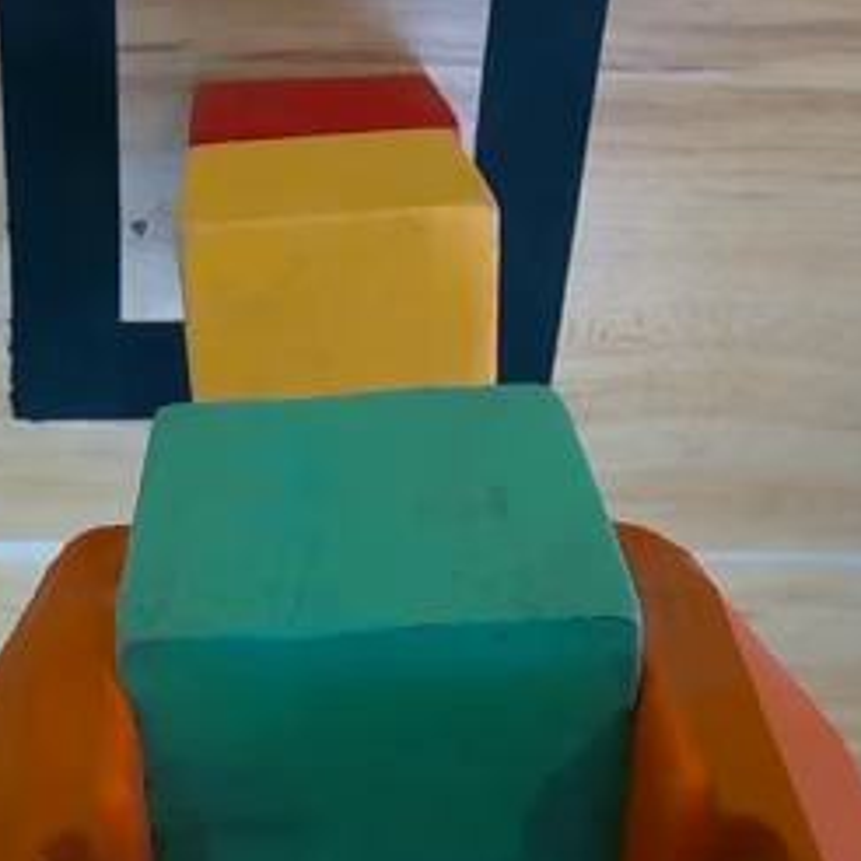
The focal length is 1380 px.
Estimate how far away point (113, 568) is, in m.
0.128
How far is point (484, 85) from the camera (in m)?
0.237
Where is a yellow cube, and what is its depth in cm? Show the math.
Location: (341, 257)
Opposite edges: (182, 275), (500, 253)
Apparent size = √((500 - 182)² + (275 - 253)²) = 319 px
True size ≈ 3.9 cm
Distance from the camera = focal length × true size / apparent size = 1380 × 3.9 / 319 = 16.9 cm
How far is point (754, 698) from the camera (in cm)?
10.7
